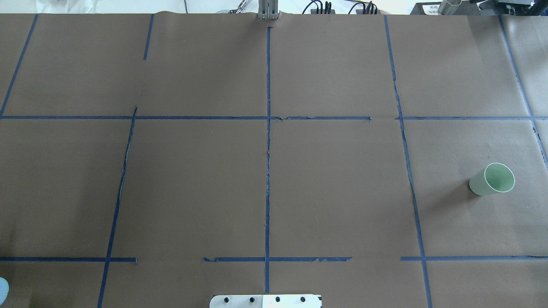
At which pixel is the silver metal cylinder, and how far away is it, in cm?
(446, 7), 107.6 cm
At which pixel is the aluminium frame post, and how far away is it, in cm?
(268, 9), 98.9 cm
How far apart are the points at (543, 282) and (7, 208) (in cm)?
140.1
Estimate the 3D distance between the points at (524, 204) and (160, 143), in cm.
103.7
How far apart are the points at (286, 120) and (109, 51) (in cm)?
63.4
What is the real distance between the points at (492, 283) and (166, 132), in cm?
95.9
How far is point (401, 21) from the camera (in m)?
1.033
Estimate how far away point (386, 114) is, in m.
0.902
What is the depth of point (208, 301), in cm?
71.8
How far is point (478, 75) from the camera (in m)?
0.962
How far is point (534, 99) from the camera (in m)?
0.933
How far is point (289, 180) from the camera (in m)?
0.831
